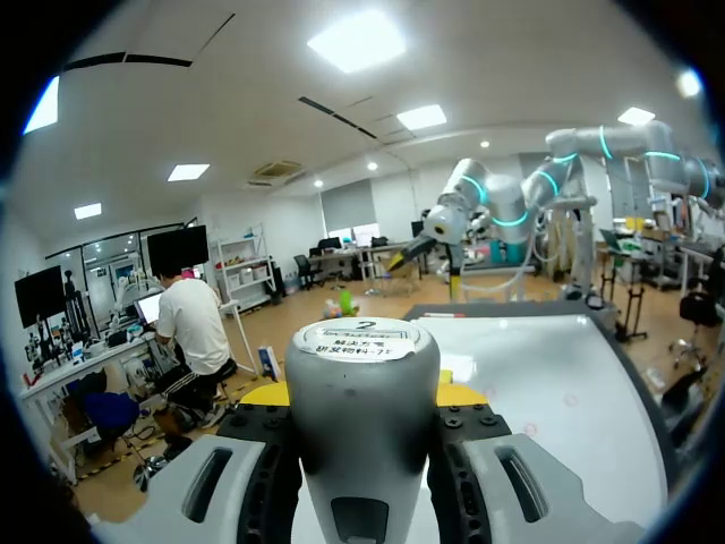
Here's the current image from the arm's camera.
Q1. How far does pixel (394, 383) lie from the point of view of this shot?
A1. roughly 6.1 cm

Q2. How far does pixel (216, 200) lie from the point of view of this shot?
A2. roughly 397.0 cm

Q3. How far does pixel (264, 399) lie from the point of view of this shot?
A3. roughly 8.0 cm

Q4. How far does pixel (468, 263) lie from the point of view of this shot?
A4. roughly 165.4 cm

Q5. How far does pixel (317, 356) lie from the point of view of this shot?
A5. roughly 6.4 cm

Q6. How far does pixel (392, 476) lie from the point of view of this shot?
A6. roughly 6.3 cm

Q7. Give me the depth of pixel (261, 424).
A7. roughly 6.4 cm

